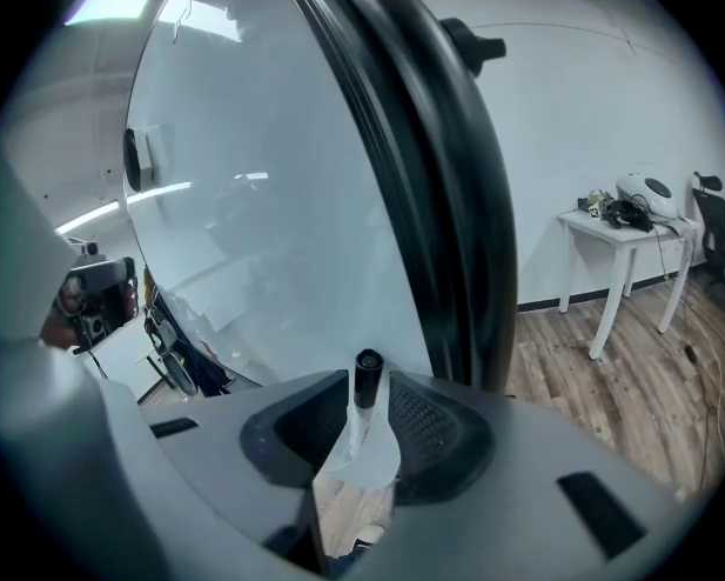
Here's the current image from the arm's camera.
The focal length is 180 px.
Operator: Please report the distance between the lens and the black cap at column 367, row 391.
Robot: About 0.111 m
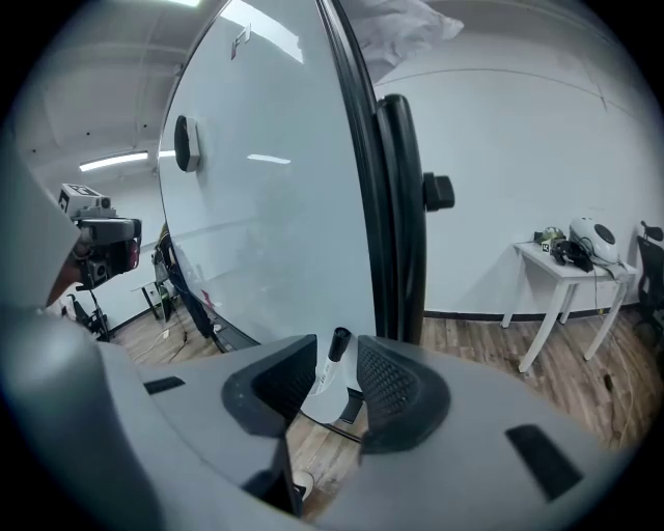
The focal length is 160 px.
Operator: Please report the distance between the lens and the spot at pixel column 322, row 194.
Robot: About 0.123 m
